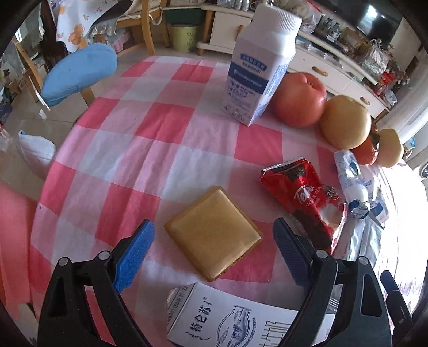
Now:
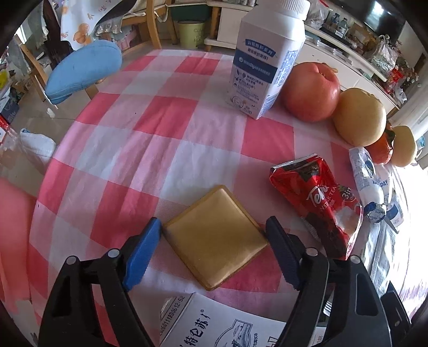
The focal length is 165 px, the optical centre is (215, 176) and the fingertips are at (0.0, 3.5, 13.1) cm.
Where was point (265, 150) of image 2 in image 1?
[256, 154]
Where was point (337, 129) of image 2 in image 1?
[324, 134]
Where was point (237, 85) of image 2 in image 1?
[231, 95]
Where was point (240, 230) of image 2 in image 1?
[236, 226]
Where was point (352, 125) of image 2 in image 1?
[338, 130]
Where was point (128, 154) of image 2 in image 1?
[130, 158]
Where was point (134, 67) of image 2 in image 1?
[132, 73]
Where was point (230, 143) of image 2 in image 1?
[225, 148]
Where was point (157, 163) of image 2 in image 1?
[158, 166]
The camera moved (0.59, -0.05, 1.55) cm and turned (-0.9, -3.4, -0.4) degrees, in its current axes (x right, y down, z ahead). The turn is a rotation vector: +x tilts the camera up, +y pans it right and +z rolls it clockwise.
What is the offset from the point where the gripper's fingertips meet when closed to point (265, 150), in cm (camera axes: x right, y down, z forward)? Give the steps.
Same point in image 1: (256, 154)
Lens distortion: small
Corrected for the turn = (256, 154) rotated by (0.9, 3.4, 0.4) degrees = (267, 151)
Parallax in x = 267 − 265 = 2 px, too small to triangulate
Depth ≈ 15.0 cm
Right of the camera ≈ 4.8 cm
Down from the camera ≈ -2.5 cm
From the fingertips = (right, down, depth) − fingertips = (4.8, -2.5, 15.0) − (0.0, 3.5, 13.1) = (4.8, -6.0, 1.9) cm
Would the fingertips close on that exact spot? no
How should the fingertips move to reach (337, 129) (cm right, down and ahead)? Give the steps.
Same point in image 1: (324, 134)
Lens distortion: too large to triangulate
Depth ≈ 16.6 cm
Right of the camera ≈ 16.1 cm
Down from the camera ≈ -6.2 cm
From the fingertips = (right, down, depth) − fingertips = (16.1, -6.2, 16.6) − (0.0, 3.5, 13.1) = (16.1, -9.7, 3.5) cm
Would the fingertips close on that exact spot? no
